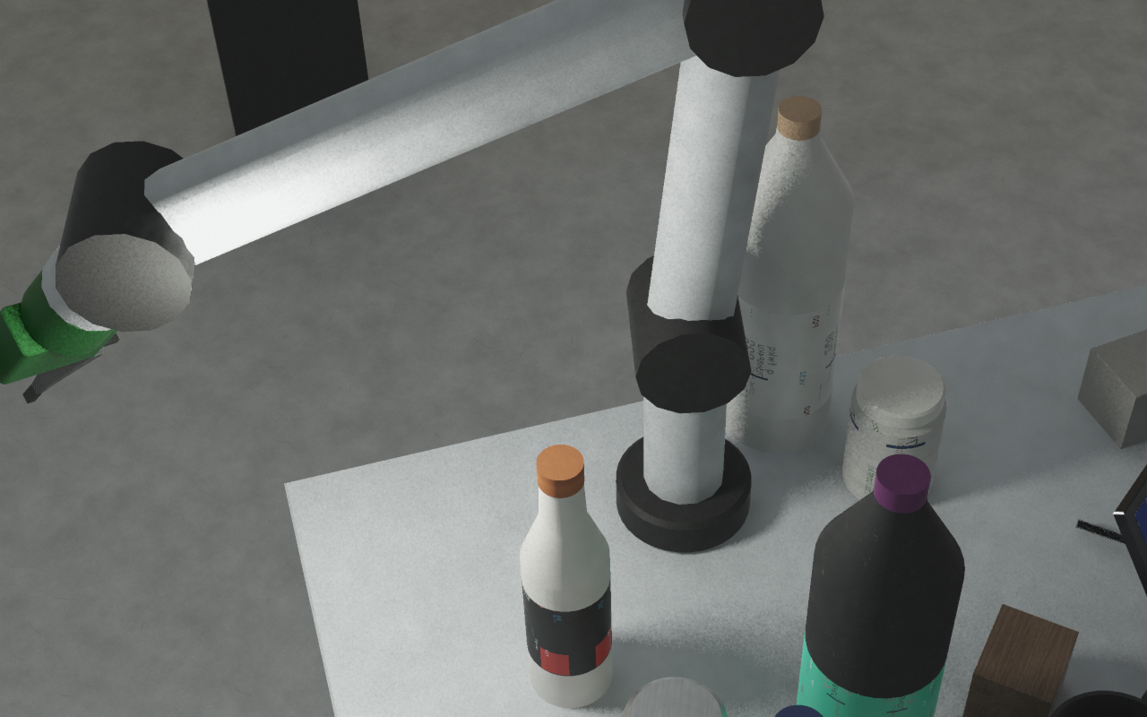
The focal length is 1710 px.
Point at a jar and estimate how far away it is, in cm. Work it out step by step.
Location: (892, 418)
Opposite edges: (849, 423), (941, 435)
Apparent size = sqrt((941 - 849)^2 + (435 - 423)^2) = 93 px
Physical size ≈ 6.9 cm
Depth = focal length * physical size / apparent size = 1710 * 6.9 / 93 = 126.9 cm
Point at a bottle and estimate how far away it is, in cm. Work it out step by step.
Location: (566, 587)
Opposite edges: (521, 577), (610, 574)
Apparent size = sqrt((610 - 521)^2 + (577 - 574)^2) = 89 px
Physical size ≈ 5.8 cm
Depth = focal length * physical size / apparent size = 1710 * 5.8 / 89 = 111.4 cm
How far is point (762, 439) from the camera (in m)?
1.368
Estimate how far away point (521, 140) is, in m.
3.016
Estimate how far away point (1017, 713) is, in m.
1.159
